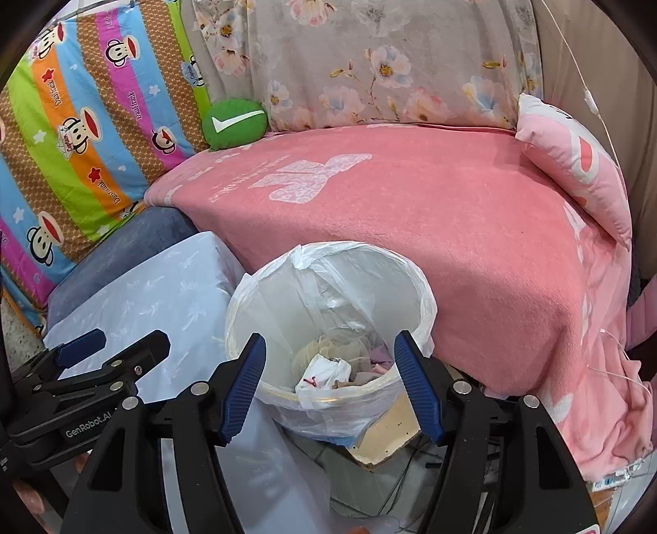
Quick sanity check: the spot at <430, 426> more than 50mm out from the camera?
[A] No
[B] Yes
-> B
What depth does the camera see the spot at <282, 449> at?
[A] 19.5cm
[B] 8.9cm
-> A
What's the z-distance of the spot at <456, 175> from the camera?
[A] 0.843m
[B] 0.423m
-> B
